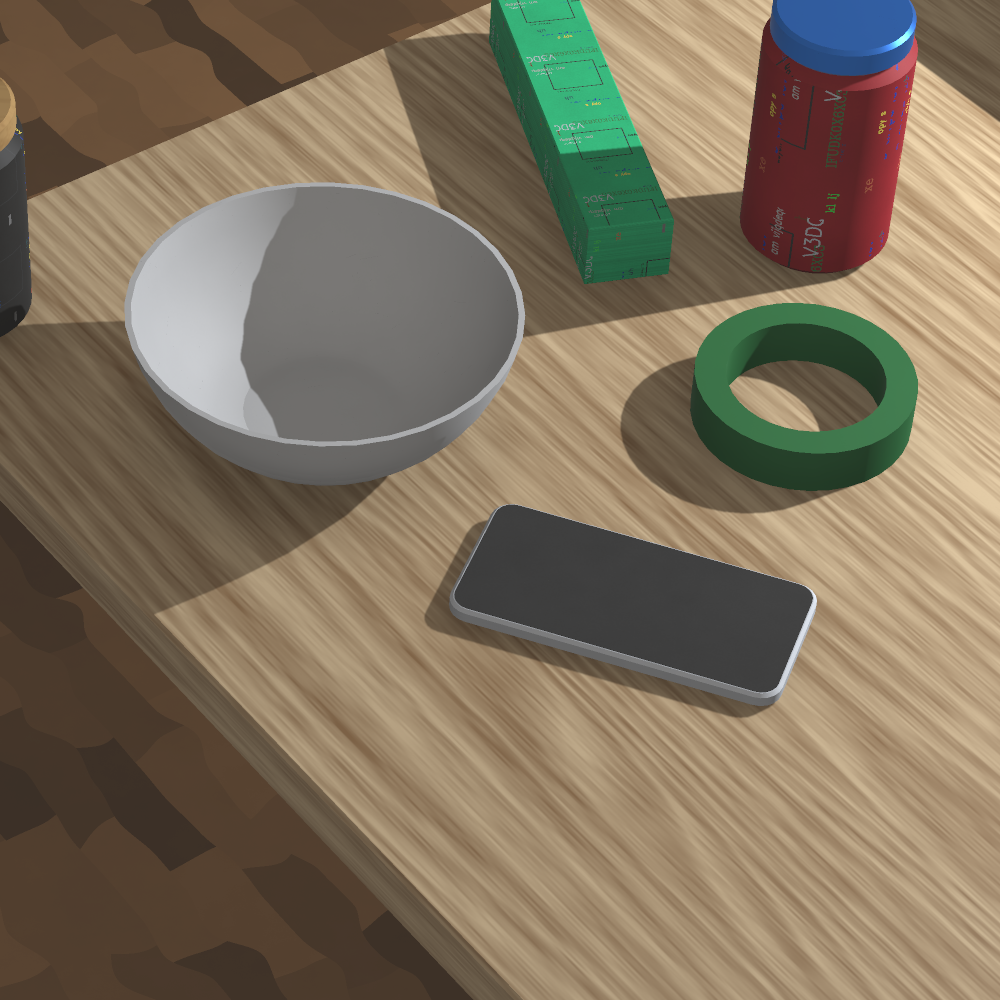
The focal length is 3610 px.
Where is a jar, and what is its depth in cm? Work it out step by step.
Location: (828, 131)
Edges: (751, 123), (902, 141)
Size in the image = √((902 - 751)² + (141 - 123)²) = 152 px
Actual size ≈ 7.4 cm
Distance = focal length × actual size / size in the image = 3610 × 7.4 / 152 = 175.8 cm
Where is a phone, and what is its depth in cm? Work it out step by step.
Location: (634, 604)
Edges: (469, 556), (799, 650)
Size in the image = √((799 - 469)² + (650 - 556)²) = 343 px
Actual size ≈ 15.5 cm
Distance = focal length × actual size / size in the image = 3610 × 15.5 / 343 = 163.1 cm
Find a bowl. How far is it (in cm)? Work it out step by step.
Location: (324, 329)
Edges: (130, 340), (523, 326)
Size in the image = √((523 - 130)² + (340 - 326)²) = 393 px
Actual size ≈ 17.9 cm
Distance = focal length × actual size / size in the image = 3610 × 17.9 / 393 = 164.4 cm
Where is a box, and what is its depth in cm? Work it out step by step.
Location: (582, 139)
Edges: (534, 154), (629, 117)
Size in the image = √((629 - 534)² + (154 - 117)²) = 102 px
Actual size ≈ 5.3 cm
Distance = focal length × actual size / size in the image = 3610 × 5.3 / 102 = 187.6 cm
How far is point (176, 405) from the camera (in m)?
1.609
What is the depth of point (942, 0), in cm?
196.3
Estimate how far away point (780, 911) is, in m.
1.498
